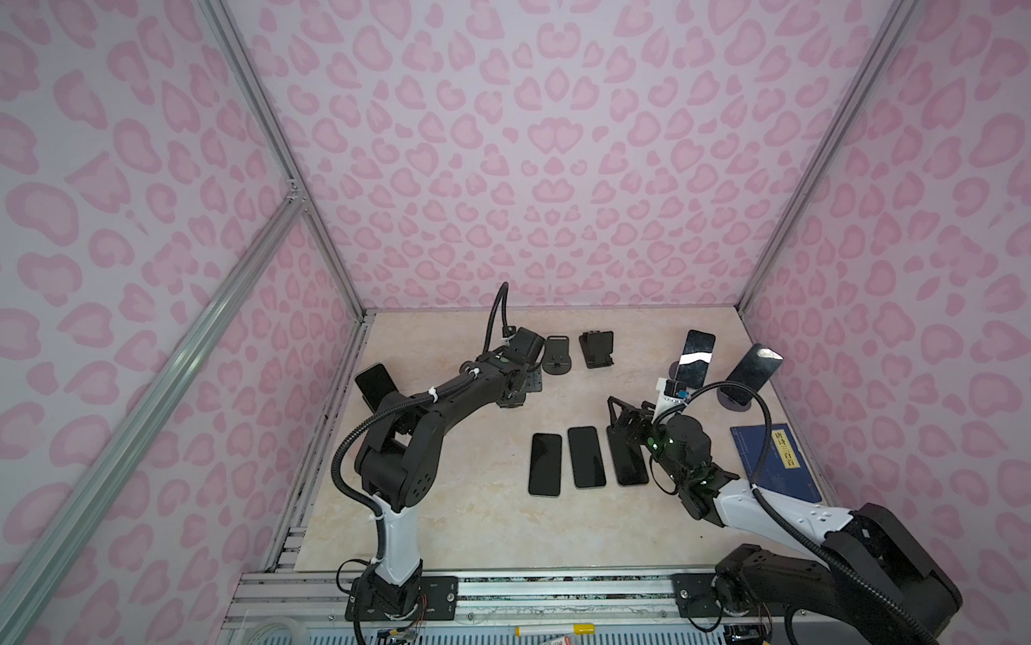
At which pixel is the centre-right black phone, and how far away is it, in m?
(587, 454), 0.929 m
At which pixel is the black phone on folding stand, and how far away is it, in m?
(627, 454), 1.022 m
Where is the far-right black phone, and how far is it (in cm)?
(755, 368), 94.2 cm
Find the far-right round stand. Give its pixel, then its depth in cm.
(728, 402), 102.6 cm
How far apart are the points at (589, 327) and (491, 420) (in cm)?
40.4
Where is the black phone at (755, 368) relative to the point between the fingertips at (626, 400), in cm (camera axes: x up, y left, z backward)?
6.3, -32.1, -8.0
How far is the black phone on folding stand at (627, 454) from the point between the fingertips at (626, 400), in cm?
22.9
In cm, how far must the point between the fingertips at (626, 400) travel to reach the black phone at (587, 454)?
16.7
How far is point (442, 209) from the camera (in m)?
1.014
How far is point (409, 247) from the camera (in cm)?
109.1
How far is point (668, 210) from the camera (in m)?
1.021
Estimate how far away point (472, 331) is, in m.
1.186
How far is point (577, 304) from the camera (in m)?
1.257
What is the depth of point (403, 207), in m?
1.000
